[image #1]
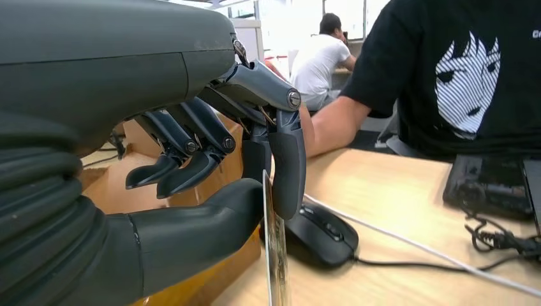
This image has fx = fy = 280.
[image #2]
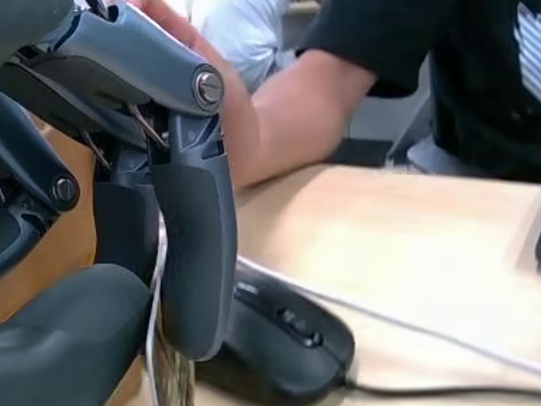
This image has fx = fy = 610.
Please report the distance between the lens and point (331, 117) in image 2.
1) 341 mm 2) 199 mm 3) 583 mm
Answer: 3
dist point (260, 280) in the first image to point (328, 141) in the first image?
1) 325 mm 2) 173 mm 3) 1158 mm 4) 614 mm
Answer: 1
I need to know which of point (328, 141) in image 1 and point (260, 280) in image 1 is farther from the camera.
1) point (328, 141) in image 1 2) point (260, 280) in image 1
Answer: 1
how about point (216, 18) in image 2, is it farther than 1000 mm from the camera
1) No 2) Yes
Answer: 2
